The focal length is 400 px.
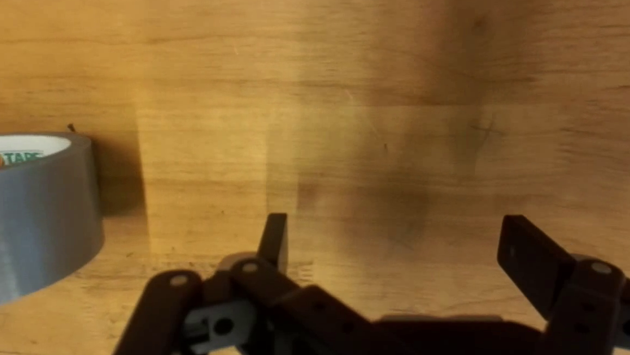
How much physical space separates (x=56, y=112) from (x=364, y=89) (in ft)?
0.504

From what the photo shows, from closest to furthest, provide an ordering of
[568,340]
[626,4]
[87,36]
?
[568,340] → [626,4] → [87,36]

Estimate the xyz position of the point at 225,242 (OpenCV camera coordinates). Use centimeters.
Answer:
(-4.7, 3.4, 21.0)

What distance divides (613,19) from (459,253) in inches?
4.53

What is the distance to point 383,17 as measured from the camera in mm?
166

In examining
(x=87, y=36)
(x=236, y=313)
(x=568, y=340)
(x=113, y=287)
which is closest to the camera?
(x=568, y=340)

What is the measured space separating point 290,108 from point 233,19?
46 mm

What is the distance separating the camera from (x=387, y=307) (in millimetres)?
208

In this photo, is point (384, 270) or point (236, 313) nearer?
point (236, 313)

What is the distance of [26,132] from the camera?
0.203m

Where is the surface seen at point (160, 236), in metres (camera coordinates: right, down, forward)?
(-0.082, 0.031, 0.215)

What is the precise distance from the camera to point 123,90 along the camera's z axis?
19.3 cm

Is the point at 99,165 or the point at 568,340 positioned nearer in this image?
the point at 568,340

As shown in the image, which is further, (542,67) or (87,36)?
(87,36)

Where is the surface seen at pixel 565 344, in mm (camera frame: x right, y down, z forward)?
(49, 32, 77)

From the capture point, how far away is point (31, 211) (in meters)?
0.156

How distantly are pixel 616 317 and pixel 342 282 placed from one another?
5.19 inches

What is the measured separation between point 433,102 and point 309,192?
71mm

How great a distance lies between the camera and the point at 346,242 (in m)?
0.200

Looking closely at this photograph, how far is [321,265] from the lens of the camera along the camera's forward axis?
20.6 centimetres

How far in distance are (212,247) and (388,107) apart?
11.6cm

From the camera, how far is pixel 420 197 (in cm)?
18.7

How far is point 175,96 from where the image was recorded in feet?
0.624
